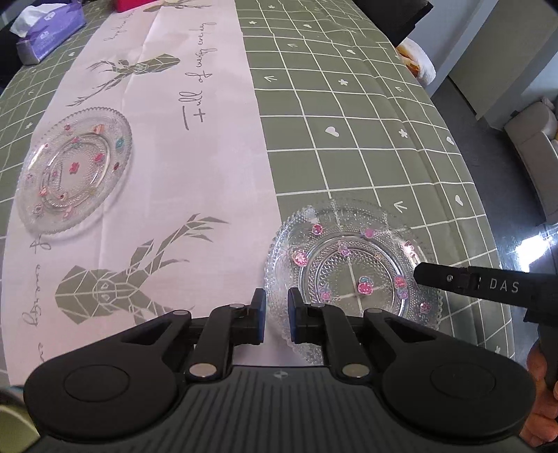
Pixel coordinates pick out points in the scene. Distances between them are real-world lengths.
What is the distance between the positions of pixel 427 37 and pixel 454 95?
1.33 m

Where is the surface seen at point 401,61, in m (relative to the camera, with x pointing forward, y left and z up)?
(0.365, -0.226, 0.315)

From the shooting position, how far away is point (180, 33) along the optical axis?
1.002 feet

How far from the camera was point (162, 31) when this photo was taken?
1.001 ft

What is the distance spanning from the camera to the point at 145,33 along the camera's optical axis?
0.30m

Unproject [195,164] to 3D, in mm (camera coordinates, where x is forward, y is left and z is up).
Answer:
(223, 77, 62)

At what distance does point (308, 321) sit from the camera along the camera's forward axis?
10.3cm

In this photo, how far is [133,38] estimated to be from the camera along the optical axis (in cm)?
29.4

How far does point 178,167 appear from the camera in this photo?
219mm

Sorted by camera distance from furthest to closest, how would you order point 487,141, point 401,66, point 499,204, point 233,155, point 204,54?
point 487,141, point 499,204, point 401,66, point 204,54, point 233,155

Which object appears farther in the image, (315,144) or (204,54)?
(204,54)

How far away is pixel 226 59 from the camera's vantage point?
0.942 ft

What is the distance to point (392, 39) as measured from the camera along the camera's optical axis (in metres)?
0.42

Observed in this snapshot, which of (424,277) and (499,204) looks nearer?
(424,277)

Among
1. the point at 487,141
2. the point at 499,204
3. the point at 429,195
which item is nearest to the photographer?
the point at 429,195

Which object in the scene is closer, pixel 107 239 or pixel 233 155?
pixel 107 239

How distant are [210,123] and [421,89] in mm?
353

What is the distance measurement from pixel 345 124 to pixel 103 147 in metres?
0.27

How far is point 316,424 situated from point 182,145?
0.24m

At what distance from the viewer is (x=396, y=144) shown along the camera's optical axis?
0.28 metres

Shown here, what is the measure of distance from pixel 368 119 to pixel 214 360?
1.005ft

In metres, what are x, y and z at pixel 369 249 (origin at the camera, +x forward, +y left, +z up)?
(0.210, -0.075, -0.014)

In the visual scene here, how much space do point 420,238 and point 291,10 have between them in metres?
0.50
